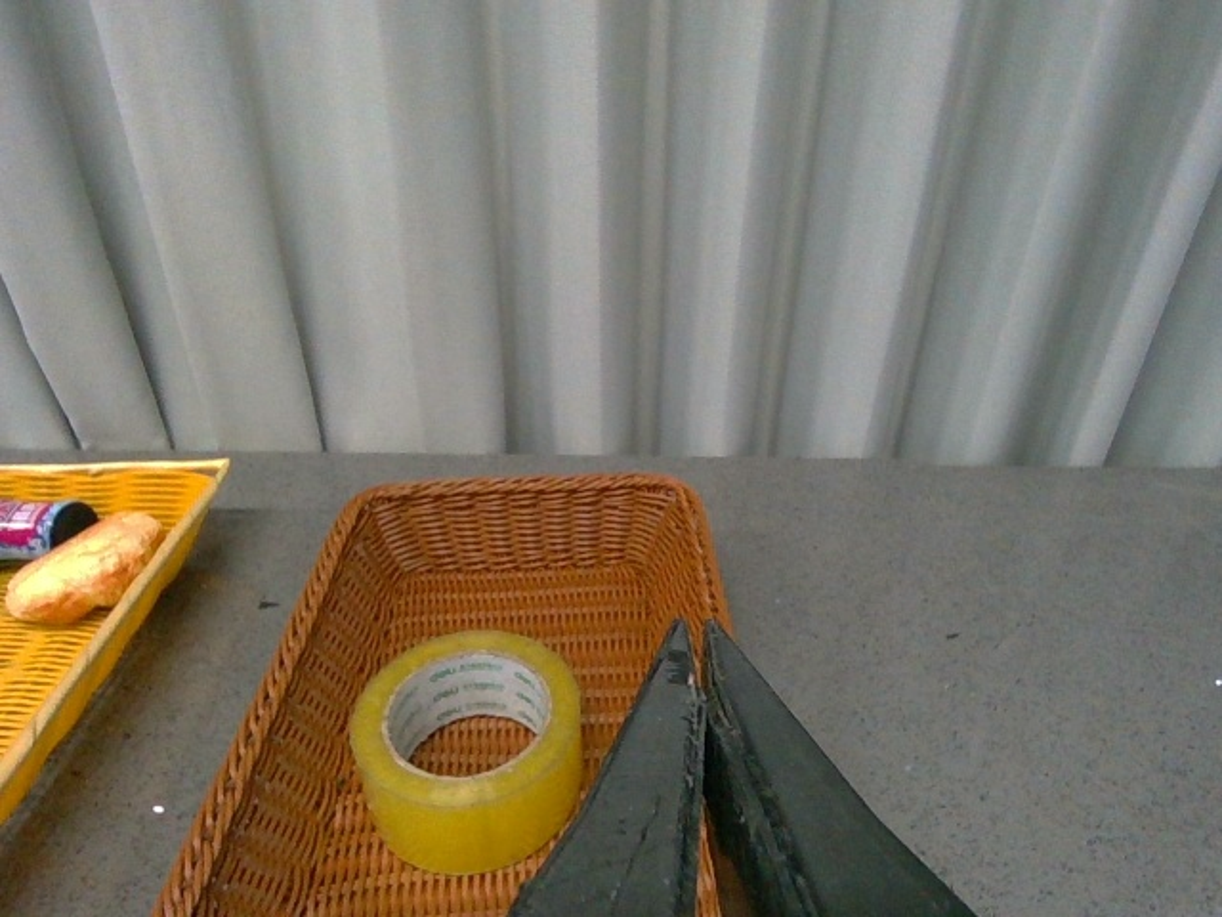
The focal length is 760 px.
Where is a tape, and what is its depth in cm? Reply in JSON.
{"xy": [478, 822], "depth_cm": 33.1}
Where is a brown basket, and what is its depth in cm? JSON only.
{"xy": [583, 564], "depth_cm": 54.8}
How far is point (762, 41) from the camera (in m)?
0.539
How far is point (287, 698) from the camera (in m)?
0.382
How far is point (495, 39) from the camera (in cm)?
56.1
